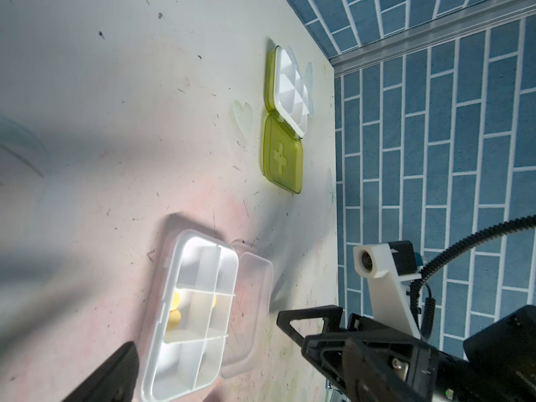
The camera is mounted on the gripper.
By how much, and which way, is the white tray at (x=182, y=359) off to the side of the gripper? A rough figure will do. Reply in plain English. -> Looks like 4 cm to the left.
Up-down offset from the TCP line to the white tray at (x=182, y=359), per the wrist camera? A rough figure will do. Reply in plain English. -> A correction of 7 cm down.
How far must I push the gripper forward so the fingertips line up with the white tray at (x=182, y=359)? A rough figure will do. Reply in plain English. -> The white tray at (x=182, y=359): 4 cm.
